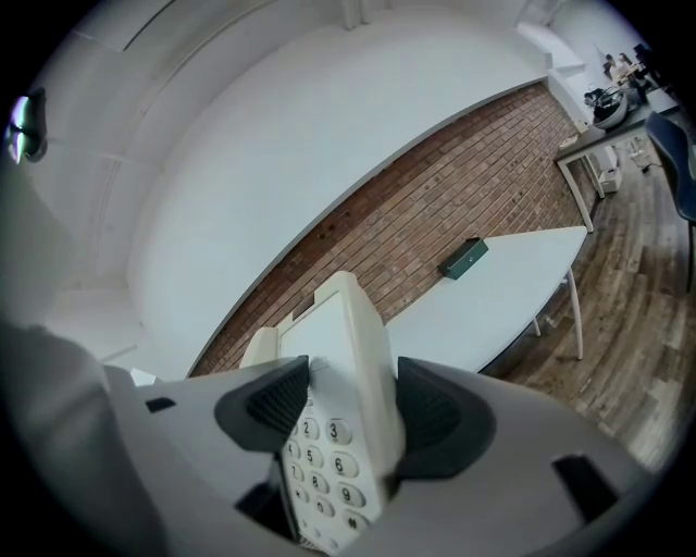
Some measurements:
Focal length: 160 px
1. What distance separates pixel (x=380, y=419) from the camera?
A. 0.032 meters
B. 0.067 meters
B.
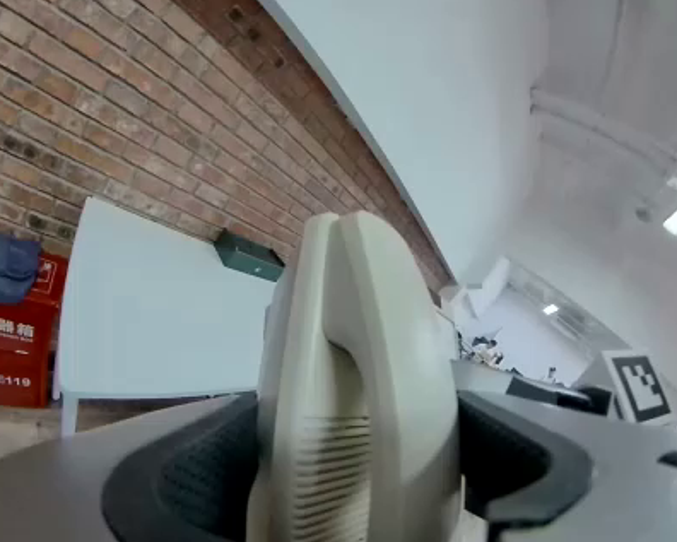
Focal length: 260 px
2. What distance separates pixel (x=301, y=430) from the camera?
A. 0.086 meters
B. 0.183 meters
A.
